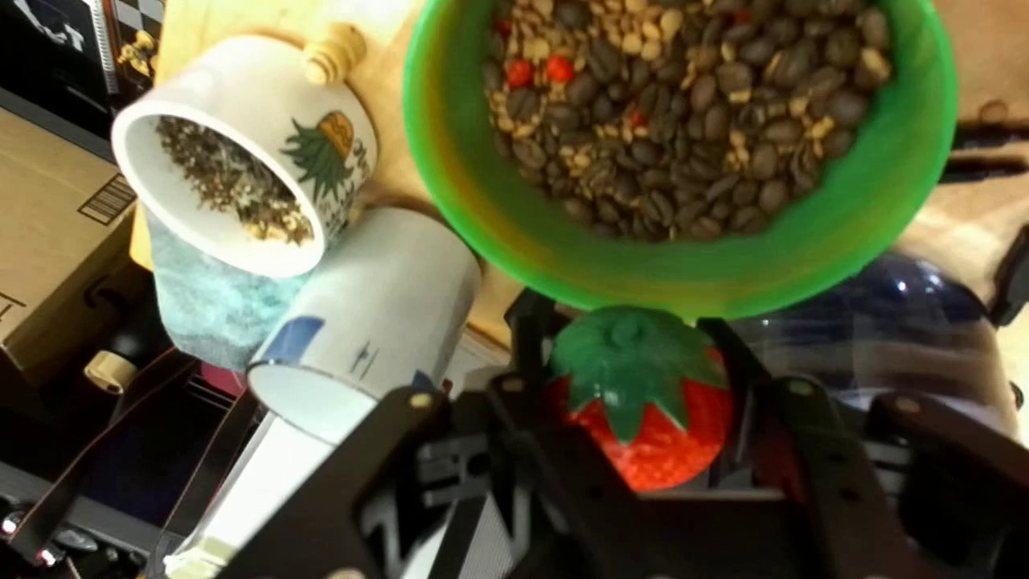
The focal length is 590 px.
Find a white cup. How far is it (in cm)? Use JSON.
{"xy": [362, 340], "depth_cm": 22.0}
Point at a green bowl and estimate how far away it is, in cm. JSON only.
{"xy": [730, 278], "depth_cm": 17.4}
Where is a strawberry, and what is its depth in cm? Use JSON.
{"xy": [637, 388], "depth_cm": 13.0}
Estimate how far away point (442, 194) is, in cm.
16.8
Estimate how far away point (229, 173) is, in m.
0.233
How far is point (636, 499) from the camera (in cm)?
8.5
